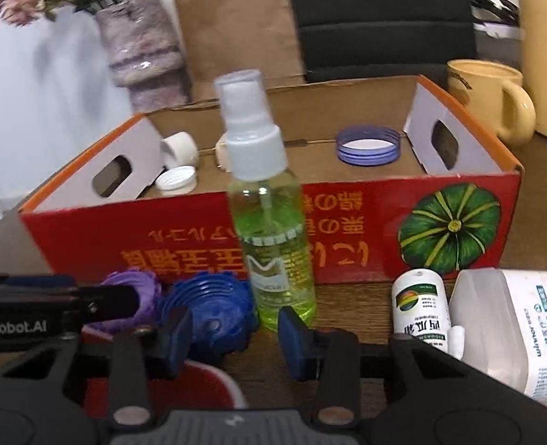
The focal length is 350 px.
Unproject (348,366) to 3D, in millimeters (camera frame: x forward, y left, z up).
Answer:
(76, -18, -34)

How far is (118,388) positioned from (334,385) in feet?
0.15

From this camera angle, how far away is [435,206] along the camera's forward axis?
163 mm

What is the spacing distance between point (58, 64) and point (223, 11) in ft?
1.52

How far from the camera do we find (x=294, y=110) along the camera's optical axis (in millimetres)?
374

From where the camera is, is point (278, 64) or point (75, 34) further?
point (75, 34)

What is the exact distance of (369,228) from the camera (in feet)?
0.59

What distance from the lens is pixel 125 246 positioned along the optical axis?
0.690ft

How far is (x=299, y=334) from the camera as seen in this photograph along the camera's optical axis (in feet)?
0.33

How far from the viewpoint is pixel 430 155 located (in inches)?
11.16

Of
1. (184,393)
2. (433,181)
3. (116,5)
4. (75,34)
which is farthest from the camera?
(75,34)

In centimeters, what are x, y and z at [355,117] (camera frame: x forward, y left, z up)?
(36.7, -9.3, 11.6)

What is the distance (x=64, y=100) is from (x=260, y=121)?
81.2 centimetres

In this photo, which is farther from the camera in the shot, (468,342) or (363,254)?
(363,254)

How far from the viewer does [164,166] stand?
395 mm

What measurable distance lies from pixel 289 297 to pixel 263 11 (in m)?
0.47

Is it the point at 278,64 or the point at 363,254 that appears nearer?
the point at 363,254

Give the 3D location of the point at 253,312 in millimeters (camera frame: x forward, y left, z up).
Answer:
(176, 10, -46)

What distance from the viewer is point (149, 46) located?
492mm

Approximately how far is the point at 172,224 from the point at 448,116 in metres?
0.23

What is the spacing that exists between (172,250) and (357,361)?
15.2 cm

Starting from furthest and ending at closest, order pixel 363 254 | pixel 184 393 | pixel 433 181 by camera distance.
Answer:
pixel 363 254, pixel 433 181, pixel 184 393

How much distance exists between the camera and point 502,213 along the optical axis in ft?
0.52
